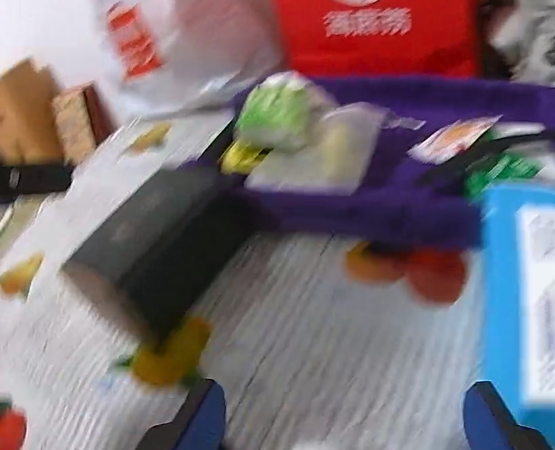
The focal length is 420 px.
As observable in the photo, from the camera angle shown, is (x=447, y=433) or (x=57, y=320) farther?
(x=57, y=320)

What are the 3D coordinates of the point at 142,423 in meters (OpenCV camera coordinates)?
(-0.089, 0.119, 0.230)

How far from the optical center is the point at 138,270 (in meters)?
0.247

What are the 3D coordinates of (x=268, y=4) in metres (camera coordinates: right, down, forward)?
(-0.025, -0.327, 0.556)

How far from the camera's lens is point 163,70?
1.602 feet

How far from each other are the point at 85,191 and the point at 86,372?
0.911 ft

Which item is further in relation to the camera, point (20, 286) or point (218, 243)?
point (20, 286)

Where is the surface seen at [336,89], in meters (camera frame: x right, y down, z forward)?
(0.061, -0.152, 0.442)

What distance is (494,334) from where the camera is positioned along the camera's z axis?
0.510 feet

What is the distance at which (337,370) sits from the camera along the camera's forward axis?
0.740ft

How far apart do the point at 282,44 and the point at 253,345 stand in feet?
1.370

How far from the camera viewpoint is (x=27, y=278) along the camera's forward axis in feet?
1.267

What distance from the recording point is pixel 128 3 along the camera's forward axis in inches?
17.00

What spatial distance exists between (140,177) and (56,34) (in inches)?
24.87

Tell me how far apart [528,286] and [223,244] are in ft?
0.683

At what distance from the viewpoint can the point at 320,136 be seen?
1.120 feet

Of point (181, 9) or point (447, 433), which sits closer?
point (447, 433)

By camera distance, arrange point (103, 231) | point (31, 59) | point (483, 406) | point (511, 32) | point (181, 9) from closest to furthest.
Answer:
point (483, 406) < point (103, 231) < point (511, 32) < point (181, 9) < point (31, 59)

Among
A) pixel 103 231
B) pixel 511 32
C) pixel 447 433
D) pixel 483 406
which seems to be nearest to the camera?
pixel 483 406

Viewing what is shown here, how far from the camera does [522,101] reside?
355 millimetres

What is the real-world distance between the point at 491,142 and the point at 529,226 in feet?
0.371

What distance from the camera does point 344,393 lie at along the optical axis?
0.699 feet

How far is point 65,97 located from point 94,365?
81.6 centimetres
